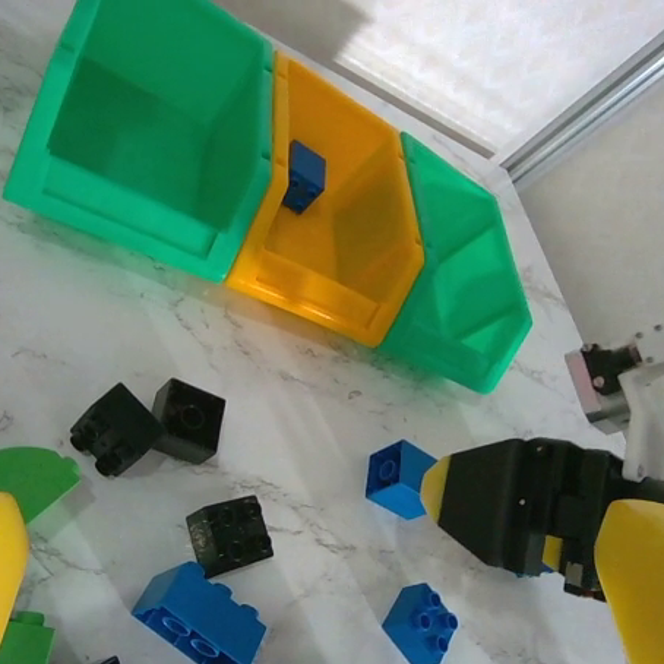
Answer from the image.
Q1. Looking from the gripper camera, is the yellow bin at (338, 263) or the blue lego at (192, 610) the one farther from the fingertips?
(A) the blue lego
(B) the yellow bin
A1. B

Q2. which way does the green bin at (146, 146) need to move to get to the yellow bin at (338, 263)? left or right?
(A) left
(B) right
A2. B

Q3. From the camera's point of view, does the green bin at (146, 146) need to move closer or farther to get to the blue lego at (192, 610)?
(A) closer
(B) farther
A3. A

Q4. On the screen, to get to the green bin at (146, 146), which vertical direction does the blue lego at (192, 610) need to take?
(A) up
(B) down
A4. A

